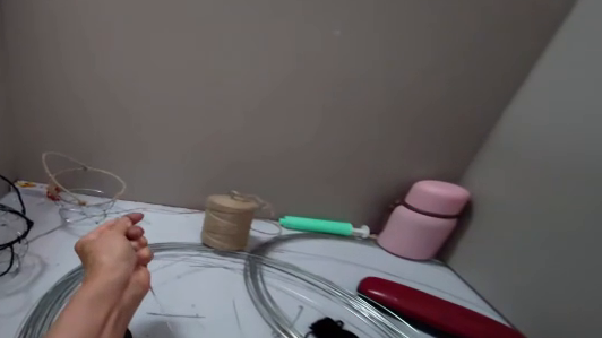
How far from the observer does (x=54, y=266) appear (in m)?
0.45

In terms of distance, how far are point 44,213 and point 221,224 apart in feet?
1.08

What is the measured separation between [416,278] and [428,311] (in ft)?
0.40

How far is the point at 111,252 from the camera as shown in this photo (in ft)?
0.93

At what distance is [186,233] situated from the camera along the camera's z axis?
25.02 inches

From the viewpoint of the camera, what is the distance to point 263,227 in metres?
0.73

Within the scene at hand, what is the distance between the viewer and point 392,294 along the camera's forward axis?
24.08 inches

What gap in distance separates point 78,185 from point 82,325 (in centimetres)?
45.6

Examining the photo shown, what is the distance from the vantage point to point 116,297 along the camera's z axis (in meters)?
0.26

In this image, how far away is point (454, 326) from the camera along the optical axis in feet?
1.90

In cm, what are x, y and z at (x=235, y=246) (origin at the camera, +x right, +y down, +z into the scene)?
(-9.8, 16.8, 62.0)

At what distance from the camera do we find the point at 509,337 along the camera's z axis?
1.905 ft

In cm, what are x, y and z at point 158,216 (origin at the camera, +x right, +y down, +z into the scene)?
(-24.7, 12.4, 66.7)

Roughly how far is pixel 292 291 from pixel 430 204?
0.30m

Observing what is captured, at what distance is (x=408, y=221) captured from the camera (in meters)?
0.76

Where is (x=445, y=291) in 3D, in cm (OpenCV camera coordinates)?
(17.9, 23.5, 70.3)
